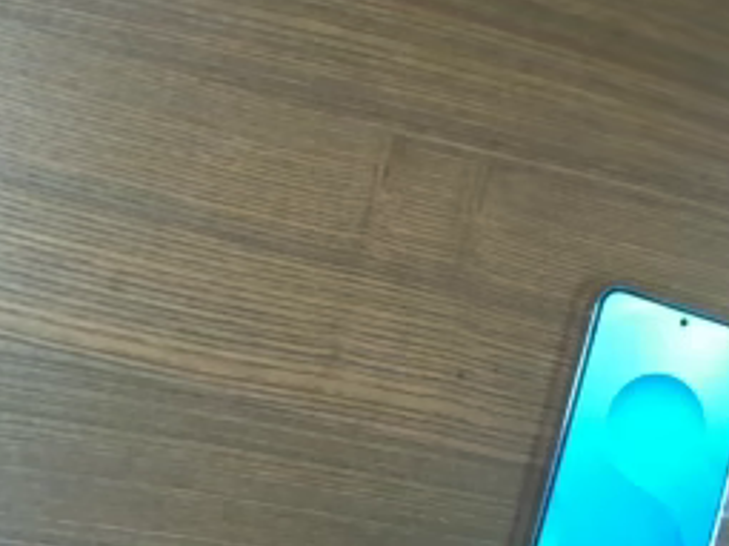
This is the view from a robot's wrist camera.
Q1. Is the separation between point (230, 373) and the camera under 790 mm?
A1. Yes.

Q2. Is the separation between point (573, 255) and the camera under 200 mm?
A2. No.

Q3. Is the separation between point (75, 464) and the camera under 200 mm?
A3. No.

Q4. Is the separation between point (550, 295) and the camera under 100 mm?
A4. No.

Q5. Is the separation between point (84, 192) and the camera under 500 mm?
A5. Yes.

